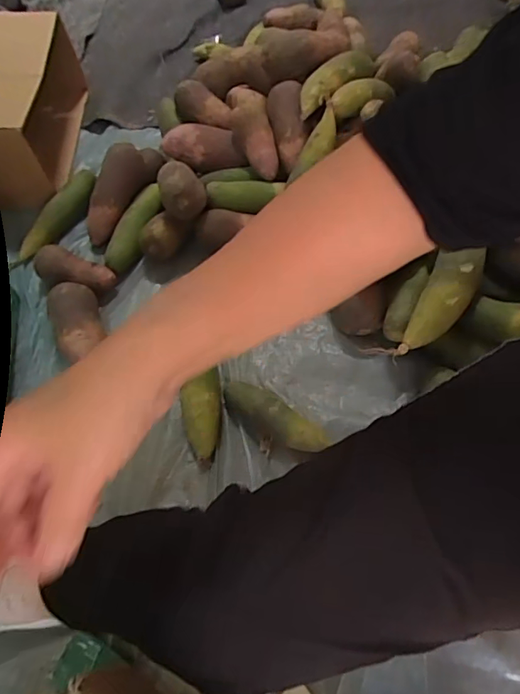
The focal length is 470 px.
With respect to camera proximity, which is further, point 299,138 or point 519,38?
point 299,138

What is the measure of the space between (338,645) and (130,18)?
1.498 meters

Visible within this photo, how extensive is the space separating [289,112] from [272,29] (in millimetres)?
386

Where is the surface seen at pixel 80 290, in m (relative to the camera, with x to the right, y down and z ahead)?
(-0.283, -0.089, 0.748)

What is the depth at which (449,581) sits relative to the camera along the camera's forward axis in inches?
10.55

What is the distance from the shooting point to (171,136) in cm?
84.4

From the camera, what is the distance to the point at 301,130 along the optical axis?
2.647ft

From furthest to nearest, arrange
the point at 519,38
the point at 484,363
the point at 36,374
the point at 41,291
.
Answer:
the point at 41,291 → the point at 36,374 → the point at 484,363 → the point at 519,38

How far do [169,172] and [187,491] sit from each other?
49.2 cm

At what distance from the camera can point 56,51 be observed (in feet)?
3.197

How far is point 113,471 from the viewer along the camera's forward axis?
0.232m

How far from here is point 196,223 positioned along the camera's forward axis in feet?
2.698

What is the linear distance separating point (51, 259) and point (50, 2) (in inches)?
38.56

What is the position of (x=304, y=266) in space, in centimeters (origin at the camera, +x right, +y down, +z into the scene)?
(2.4, -4.3, 25.3)

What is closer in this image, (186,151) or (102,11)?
(186,151)

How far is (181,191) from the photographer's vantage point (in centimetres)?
75.1

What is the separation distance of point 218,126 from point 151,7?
27.08 inches

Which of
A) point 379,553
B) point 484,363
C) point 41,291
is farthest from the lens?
point 41,291

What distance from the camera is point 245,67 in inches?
36.29

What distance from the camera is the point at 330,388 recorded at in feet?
2.306

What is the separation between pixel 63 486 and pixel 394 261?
0.215 metres

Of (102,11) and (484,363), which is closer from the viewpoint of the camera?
(484,363)

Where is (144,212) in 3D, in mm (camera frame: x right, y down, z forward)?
(-200, -233, 823)
